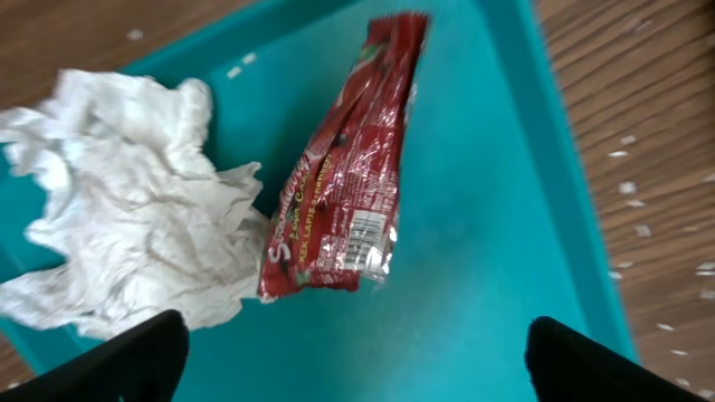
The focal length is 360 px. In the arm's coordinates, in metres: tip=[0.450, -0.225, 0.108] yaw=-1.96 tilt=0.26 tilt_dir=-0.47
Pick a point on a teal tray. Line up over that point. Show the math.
Teal tray: at (499, 261)
Going straight down, the gripper lands at: (352, 227)
Offset right in the image ≈ 0.082 m
Offset up in the image ≈ -0.020 m
Image right, in the arm's axes = (cos(yaw), sin(yaw)) = (cos(-1.96), sin(-1.96)) = (-0.379, -0.925)
Image up, in the arm's axes = (-sin(yaw), cos(yaw)) = (0.925, -0.379)
Move = offset right · image right + offset up · image up = 0.082 · (-0.379, -0.925) + (-0.020) · (0.925, -0.379) = (-0.050, -0.068) m
Target = tip + move = (0.450, -0.225) + (-0.050, -0.068) = (0.400, -0.293) m
Length of the move = √((-0.050)² + (-0.068)²) = 0.084 m
Lined up to begin with (within 0.02 m)? 0.084 ≥ 0.02, so no
